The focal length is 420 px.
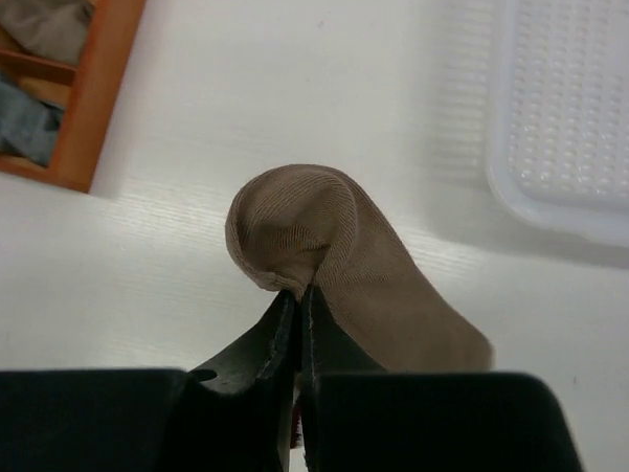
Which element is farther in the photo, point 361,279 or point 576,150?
point 576,150

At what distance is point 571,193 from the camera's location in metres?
0.334

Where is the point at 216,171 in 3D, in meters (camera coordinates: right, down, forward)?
(-0.084, -0.055, 0.353)

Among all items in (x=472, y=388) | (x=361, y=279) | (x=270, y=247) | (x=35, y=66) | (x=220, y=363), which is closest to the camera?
(x=472, y=388)

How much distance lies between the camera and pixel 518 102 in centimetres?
34.1

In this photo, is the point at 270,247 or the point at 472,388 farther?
the point at 270,247

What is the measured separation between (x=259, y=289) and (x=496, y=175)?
0.212 meters

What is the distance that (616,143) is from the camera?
0.334 meters

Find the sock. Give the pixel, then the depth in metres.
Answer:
(340, 252), 0.160 metres

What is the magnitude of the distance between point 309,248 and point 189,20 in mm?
306

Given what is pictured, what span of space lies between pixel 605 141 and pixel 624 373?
0.187 meters

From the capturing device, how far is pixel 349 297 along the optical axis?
0.547ft

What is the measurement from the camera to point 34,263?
0.353 meters

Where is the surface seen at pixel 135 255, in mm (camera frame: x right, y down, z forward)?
(-152, 17, 350)

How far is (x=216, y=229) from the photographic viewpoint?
348 millimetres

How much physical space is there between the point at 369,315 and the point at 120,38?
0.313 m

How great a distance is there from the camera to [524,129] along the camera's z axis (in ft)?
1.111

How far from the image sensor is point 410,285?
181 millimetres
